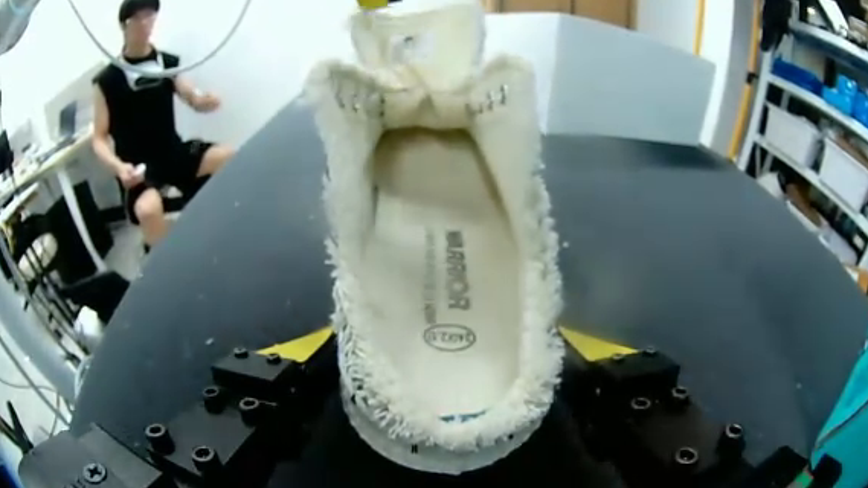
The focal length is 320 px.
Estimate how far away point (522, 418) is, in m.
0.076
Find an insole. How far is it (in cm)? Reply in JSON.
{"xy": [440, 282], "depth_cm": 12.2}
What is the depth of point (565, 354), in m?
0.094
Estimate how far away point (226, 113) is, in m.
1.358
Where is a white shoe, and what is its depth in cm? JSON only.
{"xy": [443, 237], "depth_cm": 13.8}
